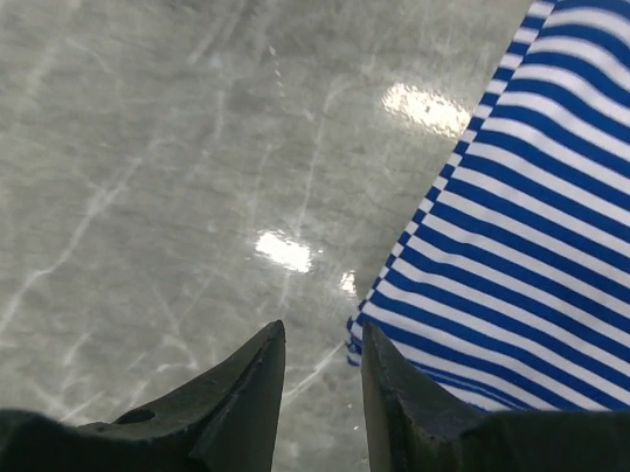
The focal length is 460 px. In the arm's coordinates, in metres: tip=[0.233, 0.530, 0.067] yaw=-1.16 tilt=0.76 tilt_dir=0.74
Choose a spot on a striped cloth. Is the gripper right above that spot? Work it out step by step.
Striped cloth: pixel (540, 283)
Going straight down, the gripper lands at: (362, 303)
Error right in the picture ≈ 0.070 m
Error up in the picture ≈ 0.012 m
Picture right, in the arm's axes = (cos(yaw), sin(yaw)) = (cos(-1.16), sin(-1.16)) = (0.399, -0.917)
Picture up, in the arm's axes = (-sin(yaw), cos(yaw)) = (0.917, 0.399)
Move = error right × picture right + error up × picture up = 0.070 × (0.399, -0.917) + 0.012 × (0.917, 0.399) = (0.039, -0.059) m
Goal = tip + move = (0.233, 0.530) + (0.039, -0.059) = (0.272, 0.471) m
Length of the move = √(0.039² + (-0.059)²) = 0.071 m
Lined up (within 0.02 m)? 0.071 ≥ 0.02, so no
